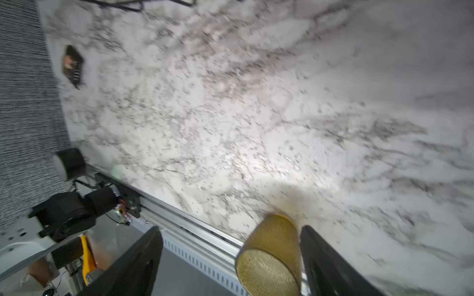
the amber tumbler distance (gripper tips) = 0.111 m
